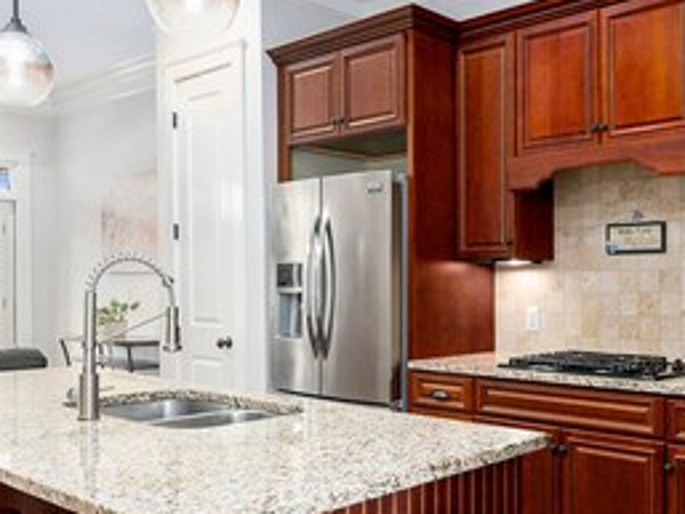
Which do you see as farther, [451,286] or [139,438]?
[451,286]

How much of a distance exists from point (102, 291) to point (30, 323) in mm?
1149

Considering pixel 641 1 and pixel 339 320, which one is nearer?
pixel 641 1

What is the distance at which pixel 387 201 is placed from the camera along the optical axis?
11.7ft

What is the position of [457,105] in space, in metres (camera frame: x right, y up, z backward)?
(0.55, 0.71, -3.70)

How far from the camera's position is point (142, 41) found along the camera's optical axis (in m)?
6.34

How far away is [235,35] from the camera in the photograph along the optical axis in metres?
4.45

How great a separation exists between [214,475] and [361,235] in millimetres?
2288

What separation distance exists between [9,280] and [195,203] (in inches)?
163

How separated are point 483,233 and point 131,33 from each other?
3632 mm

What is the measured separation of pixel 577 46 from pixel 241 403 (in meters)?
1.95

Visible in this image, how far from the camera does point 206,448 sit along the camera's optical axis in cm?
170

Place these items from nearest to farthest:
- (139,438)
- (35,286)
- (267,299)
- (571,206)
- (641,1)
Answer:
(139,438)
(641,1)
(571,206)
(267,299)
(35,286)

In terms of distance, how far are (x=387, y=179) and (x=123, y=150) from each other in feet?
13.8

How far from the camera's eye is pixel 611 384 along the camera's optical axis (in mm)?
2632

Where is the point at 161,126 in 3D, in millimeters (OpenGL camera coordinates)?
(-970, 736, -4918)

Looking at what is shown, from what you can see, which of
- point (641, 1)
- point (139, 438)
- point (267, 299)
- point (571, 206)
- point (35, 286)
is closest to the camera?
point (139, 438)

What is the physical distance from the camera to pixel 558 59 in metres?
3.24

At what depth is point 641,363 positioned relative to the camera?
9.51 ft

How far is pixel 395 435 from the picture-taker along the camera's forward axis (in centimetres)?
173

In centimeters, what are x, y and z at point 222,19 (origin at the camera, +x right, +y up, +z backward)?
(-30, 65, -234)

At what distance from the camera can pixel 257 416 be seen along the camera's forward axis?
2361 mm

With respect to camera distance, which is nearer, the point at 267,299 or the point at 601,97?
the point at 601,97
